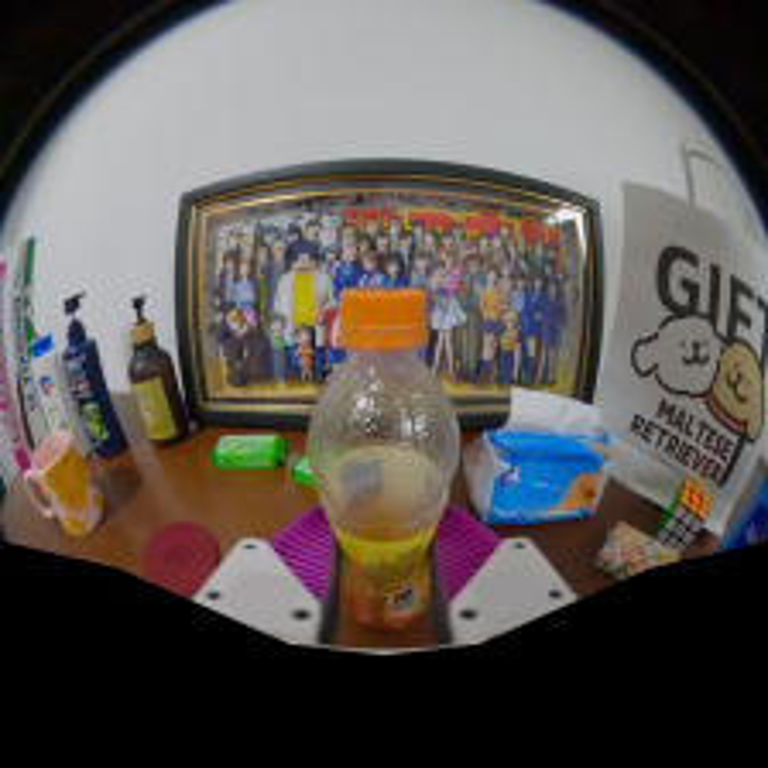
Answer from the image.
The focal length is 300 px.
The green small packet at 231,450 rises 25 millimetres from the table.
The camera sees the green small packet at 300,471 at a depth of 294 millimetres.
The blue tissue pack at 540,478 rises 87 millimetres from the table.
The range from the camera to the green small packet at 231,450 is 313 millimetres.
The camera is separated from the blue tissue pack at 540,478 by 237 millimetres.
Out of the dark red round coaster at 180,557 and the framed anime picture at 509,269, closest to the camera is the dark red round coaster.
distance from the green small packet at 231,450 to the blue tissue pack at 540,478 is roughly 331 millimetres
